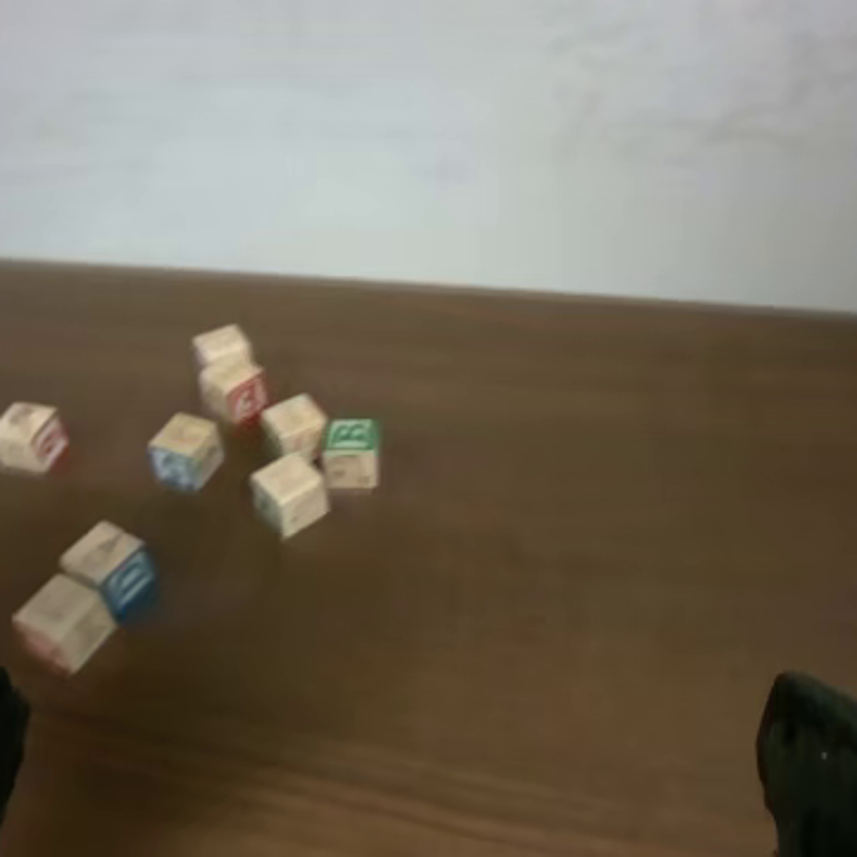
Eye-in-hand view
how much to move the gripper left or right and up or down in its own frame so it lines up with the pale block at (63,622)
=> left 15.5 centimeters / down 16.5 centimeters
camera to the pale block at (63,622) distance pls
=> around 36.5 centimeters
